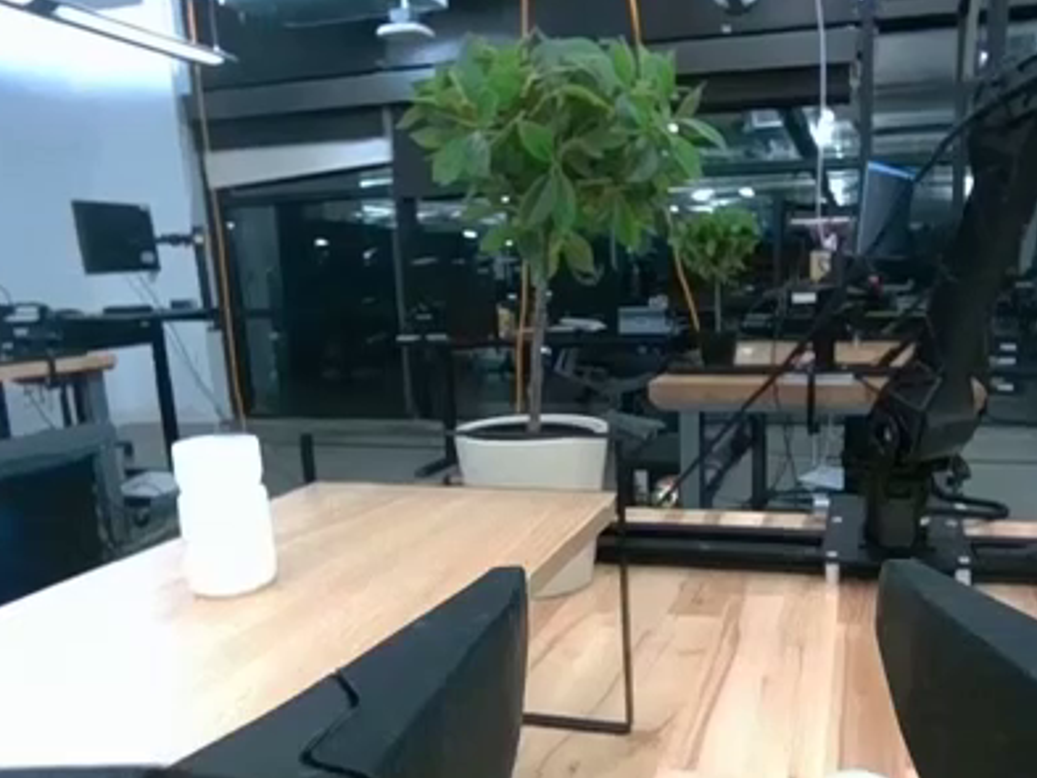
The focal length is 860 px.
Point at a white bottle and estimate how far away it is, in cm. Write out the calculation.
Position in the image: (225, 520)
Endpoints: (216, 437), (234, 594)
Size in pixels = √((234 − 216)² + (594 − 437)²) = 158 px
Actual size ≈ 6.2 cm
Depth = focal length × actual size ÷ size in pixels = 860 × 6.2 ÷ 158 = 33.7 cm
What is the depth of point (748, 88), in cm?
394.6
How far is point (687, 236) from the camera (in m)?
2.379
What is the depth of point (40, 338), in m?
3.454
